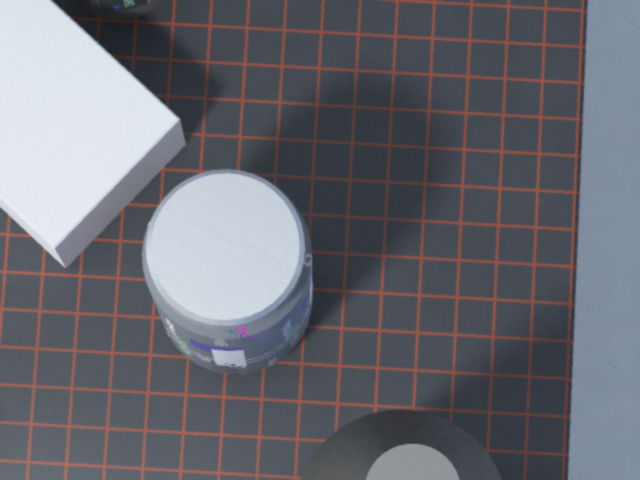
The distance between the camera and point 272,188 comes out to 1.011 metres.
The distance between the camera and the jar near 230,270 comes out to 1.005 metres.
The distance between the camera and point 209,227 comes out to 1.008 metres.
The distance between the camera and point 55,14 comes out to 1.110 metres.
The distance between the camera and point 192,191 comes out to 1.010 metres.
